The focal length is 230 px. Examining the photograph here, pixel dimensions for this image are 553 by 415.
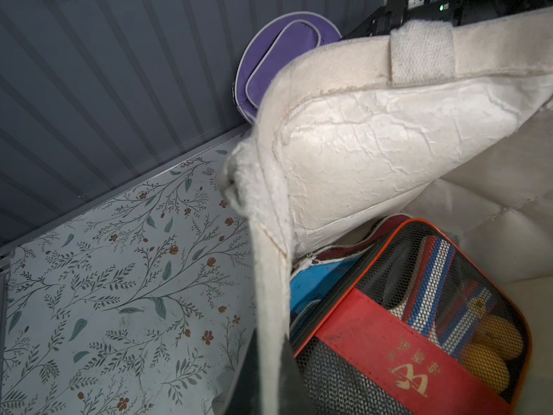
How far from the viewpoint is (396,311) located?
0.703 feet

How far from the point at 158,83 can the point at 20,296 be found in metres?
0.421

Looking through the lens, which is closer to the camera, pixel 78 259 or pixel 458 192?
pixel 458 192

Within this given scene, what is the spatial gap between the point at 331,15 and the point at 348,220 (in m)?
0.490

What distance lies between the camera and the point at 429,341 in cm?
20.8

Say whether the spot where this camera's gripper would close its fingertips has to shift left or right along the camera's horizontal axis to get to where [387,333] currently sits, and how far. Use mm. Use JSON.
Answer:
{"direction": "right", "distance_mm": 98}

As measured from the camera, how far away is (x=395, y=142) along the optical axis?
0.509 ft

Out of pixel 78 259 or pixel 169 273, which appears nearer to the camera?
pixel 169 273

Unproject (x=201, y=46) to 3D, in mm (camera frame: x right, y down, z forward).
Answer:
(-133, -266, 403)

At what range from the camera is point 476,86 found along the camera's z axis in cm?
13.9

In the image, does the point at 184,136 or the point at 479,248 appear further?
the point at 184,136

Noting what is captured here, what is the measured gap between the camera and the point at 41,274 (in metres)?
0.399

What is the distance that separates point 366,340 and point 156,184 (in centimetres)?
45.8

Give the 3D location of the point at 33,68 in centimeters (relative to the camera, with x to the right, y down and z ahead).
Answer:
(-34.5, -18.5, 31.5)

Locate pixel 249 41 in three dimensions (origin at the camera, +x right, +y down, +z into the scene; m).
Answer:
(-0.053, -0.296, 0.440)

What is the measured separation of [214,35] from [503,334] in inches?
21.02

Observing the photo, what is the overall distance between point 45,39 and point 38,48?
15mm

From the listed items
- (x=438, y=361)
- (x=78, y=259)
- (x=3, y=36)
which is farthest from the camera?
(x=78, y=259)

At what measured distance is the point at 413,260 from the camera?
0.235 metres

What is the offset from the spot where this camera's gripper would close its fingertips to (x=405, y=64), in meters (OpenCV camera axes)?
(0.076, -0.126, 0.039)

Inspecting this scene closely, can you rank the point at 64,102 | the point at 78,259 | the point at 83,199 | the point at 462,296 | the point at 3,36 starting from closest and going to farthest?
the point at 462,296
the point at 3,36
the point at 64,102
the point at 78,259
the point at 83,199

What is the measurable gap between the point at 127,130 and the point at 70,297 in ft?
0.958

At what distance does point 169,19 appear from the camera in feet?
1.168

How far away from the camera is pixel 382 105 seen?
0.143 metres

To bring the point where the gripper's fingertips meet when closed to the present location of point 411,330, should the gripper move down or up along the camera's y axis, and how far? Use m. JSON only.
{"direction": "down", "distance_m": 0.050}

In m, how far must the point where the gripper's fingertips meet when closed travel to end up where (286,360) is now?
0.023

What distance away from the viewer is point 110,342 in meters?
0.337
